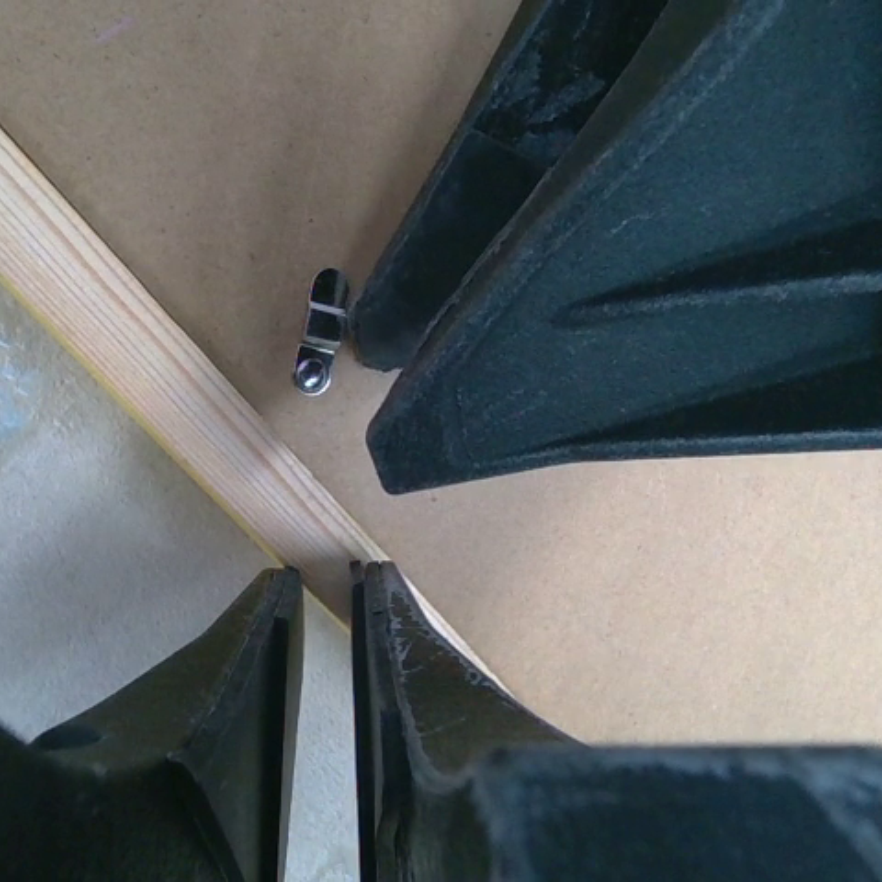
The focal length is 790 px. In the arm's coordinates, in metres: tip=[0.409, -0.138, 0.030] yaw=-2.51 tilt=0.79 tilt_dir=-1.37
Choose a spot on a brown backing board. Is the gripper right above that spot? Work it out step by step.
Brown backing board: at (844, 596)
Spot straight below the gripper: (330, 582)
Error right in the picture ~ 0.174 m
Error up in the picture ~ -0.031 m
Picture right, in the arm's axes = (cos(yaw), sin(yaw)) = (cos(-2.51), sin(-2.51)) = (-0.807, -0.590)
Picture up, in the arm's axes = (-sin(yaw), cos(yaw)) = (0.590, -0.807)
Move = error right * picture right + error up * picture up = 0.174 * (-0.807, -0.590) + (-0.031) * (0.590, -0.807) = (-0.159, -0.078) m
Goal = tip + move = (0.409, -0.138) + (-0.159, -0.078) = (0.250, -0.216) m
Length of the move = sqrt((-0.159)**2 + (-0.078)**2) = 0.177 m
Lined up (within 0.02 m)? 0.177 >= 0.02, so no
